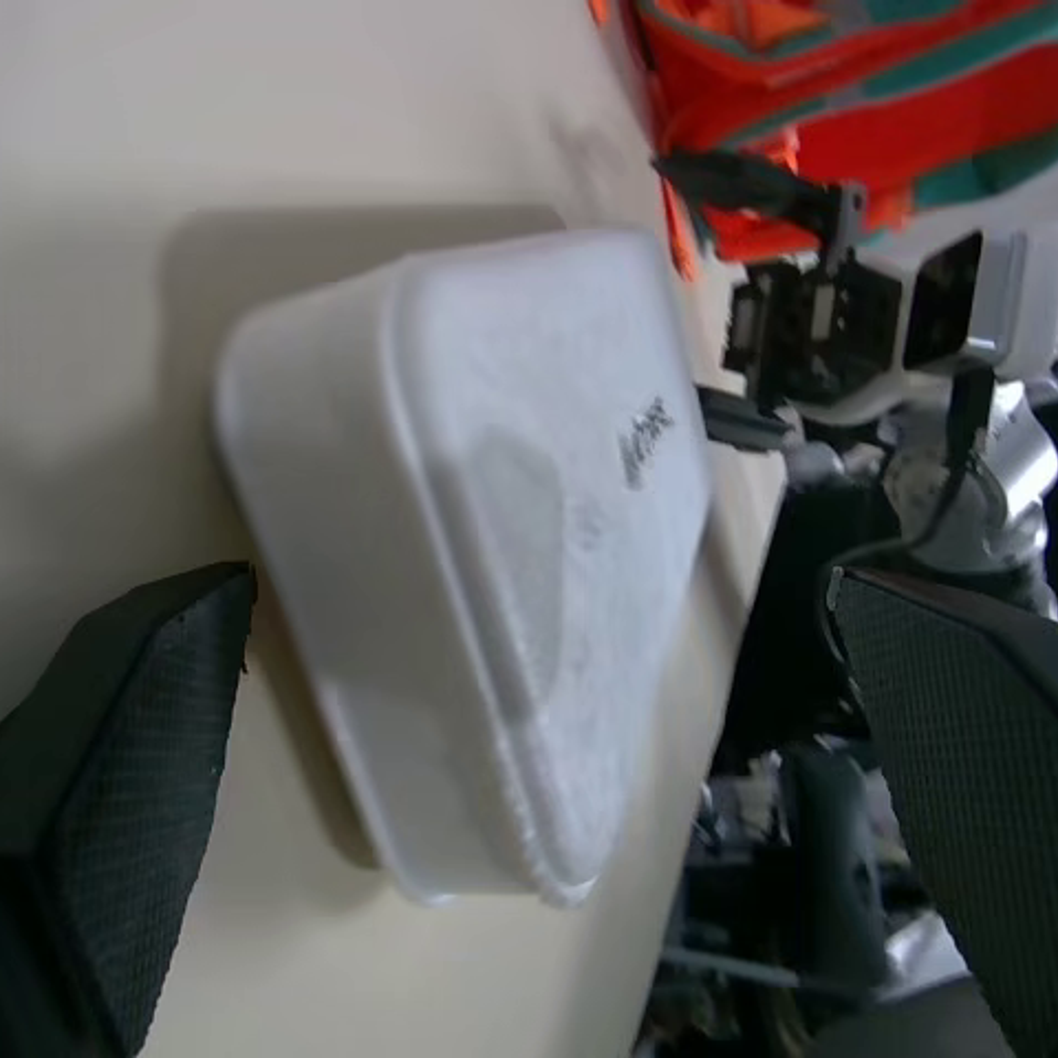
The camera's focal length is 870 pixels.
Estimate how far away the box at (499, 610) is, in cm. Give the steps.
True size ≈ 7.8 cm
Endpoints: (419, 253), (566, 903)
Size in pixels = sqrt((566 - 419)^2 + (903 - 253)^2) = 666 px
Depth = focal length * true size / size in pixels = 870 * 7.8 / 666 = 10.2 cm
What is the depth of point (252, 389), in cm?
9.6
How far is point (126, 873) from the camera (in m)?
0.066
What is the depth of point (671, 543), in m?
0.178
